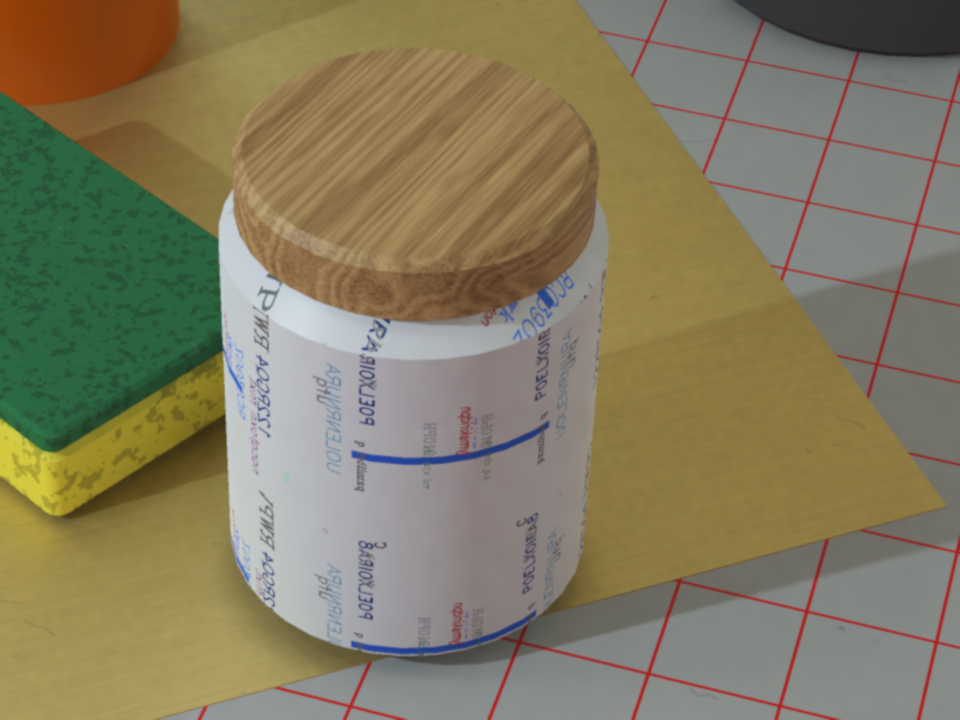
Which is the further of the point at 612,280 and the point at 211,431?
the point at 612,280

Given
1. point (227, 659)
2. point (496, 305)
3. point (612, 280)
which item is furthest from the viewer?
point (612, 280)

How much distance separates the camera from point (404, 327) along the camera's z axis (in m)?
0.483

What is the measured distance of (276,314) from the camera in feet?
1.606

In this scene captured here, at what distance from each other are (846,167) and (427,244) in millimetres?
225

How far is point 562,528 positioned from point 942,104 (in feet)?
0.711

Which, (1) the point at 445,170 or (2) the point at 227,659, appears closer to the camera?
(1) the point at 445,170

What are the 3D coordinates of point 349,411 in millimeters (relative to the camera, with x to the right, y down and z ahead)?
(-24, 10, 494)

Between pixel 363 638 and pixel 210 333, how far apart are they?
0.276ft

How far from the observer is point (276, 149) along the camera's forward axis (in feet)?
1.626

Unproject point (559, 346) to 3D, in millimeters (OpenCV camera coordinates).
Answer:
(15, -3, 497)

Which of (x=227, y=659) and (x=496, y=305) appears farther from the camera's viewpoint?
(x=227, y=659)

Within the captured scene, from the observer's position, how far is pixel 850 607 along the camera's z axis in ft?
1.833

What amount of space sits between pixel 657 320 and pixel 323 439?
14.6 cm

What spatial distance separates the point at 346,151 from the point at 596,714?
0.127m

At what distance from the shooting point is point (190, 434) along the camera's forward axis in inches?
23.14

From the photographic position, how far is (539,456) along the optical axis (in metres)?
0.512

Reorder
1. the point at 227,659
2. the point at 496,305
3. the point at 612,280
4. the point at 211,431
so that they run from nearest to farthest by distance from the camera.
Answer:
the point at 496,305 → the point at 227,659 → the point at 211,431 → the point at 612,280

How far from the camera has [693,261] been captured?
643mm

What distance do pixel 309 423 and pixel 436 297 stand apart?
0.041 m

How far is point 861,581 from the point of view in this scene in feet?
1.852

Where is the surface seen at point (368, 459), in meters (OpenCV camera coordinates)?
(-0.021, 0.019, 0.500)

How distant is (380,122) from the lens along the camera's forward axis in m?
0.503
